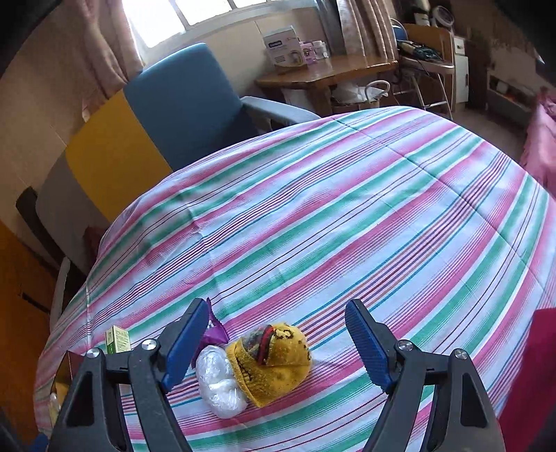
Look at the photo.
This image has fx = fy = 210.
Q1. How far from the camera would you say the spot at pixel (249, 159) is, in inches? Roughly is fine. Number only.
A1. 14

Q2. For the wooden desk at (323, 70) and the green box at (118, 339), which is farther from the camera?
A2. wooden desk

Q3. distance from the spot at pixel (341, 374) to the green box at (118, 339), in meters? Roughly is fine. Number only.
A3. 0.30

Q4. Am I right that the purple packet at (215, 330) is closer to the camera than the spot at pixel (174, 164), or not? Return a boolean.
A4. True

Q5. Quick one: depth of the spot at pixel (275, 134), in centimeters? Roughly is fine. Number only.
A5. 39

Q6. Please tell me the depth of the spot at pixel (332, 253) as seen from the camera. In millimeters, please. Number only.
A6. 227

